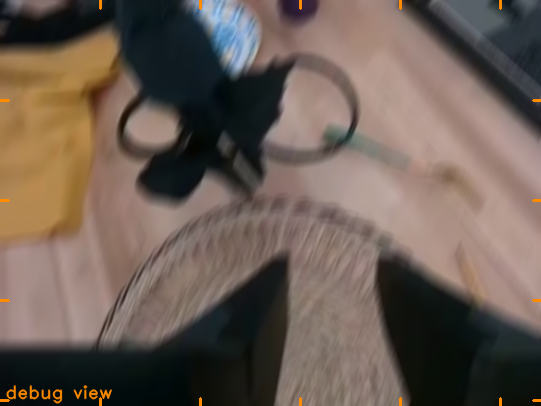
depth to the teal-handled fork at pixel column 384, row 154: 435 millimeters
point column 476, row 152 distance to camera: 415 millimeters
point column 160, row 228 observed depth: 449 millimeters
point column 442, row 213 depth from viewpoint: 392 millimeters
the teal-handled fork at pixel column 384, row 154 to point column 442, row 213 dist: 98 millimeters
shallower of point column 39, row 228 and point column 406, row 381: point column 406, row 381
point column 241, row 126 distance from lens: 326 millimeters
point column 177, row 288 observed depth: 410 millimeters
